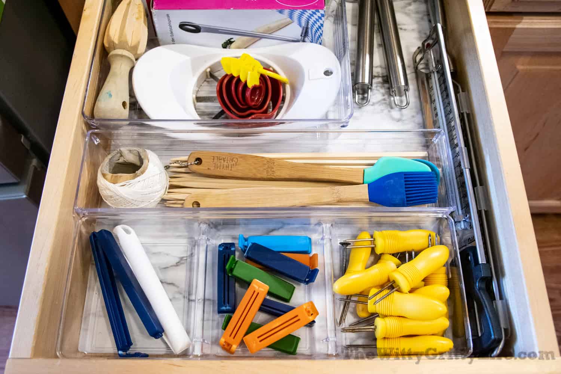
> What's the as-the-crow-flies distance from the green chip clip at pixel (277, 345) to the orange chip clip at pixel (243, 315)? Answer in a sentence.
It's about 1.3in.
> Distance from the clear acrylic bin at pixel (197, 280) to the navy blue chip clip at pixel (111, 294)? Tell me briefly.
2.6in or so.
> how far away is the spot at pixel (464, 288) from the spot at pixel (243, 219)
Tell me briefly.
Estimated: 7.2in.
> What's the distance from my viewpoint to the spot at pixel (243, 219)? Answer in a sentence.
It's 20.8in away.
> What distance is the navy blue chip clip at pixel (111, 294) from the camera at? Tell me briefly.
Estimated at 19.4in.
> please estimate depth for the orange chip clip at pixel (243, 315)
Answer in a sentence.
That's 19.2in.
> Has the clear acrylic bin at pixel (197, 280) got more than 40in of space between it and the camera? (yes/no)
no
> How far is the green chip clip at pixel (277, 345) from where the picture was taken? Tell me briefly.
19.2in, roughly.
